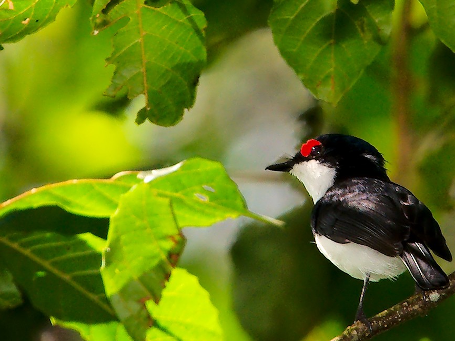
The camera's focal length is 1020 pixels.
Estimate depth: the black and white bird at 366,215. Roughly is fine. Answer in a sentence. From the viewpoint of this photo, the black and white bird at 366,215 is 0.37 m away.
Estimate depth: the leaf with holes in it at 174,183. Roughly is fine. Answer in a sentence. From the viewpoint of this photo, the leaf with holes in it at 174,183 is 0.31 m away.
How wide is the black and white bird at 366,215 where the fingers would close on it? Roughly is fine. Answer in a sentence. The true width of the black and white bird at 366,215 is 0.04 m.
